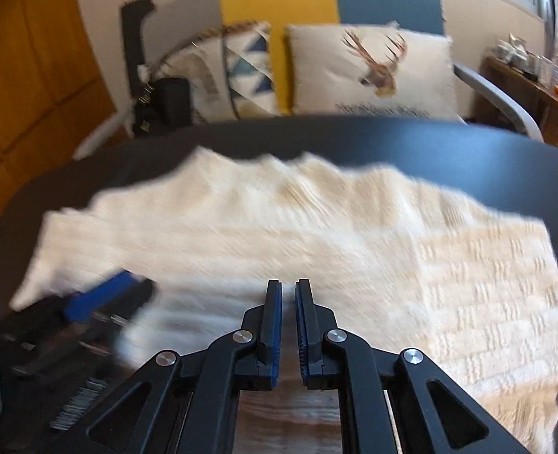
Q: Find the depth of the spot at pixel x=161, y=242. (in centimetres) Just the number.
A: 15.8
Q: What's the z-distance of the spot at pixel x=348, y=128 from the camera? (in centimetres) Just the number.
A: 29.0
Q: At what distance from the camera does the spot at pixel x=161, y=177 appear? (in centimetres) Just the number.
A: 29.2
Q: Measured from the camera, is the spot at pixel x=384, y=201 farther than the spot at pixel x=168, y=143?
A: Nope
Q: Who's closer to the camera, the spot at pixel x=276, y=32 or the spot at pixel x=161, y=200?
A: spot at pixel x=161, y=200
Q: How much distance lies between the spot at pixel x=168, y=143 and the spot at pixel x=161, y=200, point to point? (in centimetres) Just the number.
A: 18.3
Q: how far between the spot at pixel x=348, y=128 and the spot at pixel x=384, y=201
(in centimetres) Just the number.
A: 15.1
